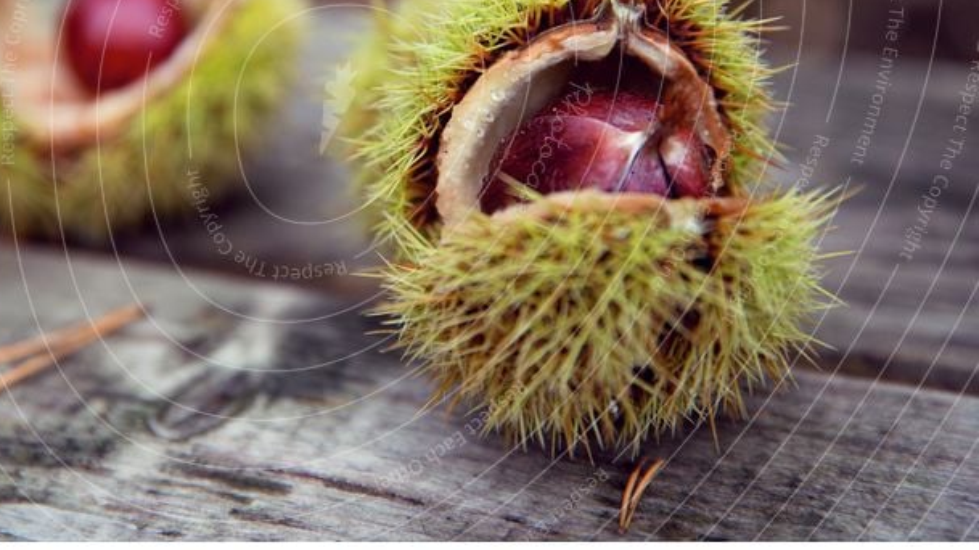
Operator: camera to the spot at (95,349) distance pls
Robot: Looks like 262 mm.
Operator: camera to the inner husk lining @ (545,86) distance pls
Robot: Looks like 226 mm.
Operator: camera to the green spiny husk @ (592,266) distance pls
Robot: Looks like 204 mm.
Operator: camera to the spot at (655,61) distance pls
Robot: Looks like 221 mm.
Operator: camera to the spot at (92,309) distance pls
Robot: Looks like 275 mm.
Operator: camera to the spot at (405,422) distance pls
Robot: Looks like 240 mm.
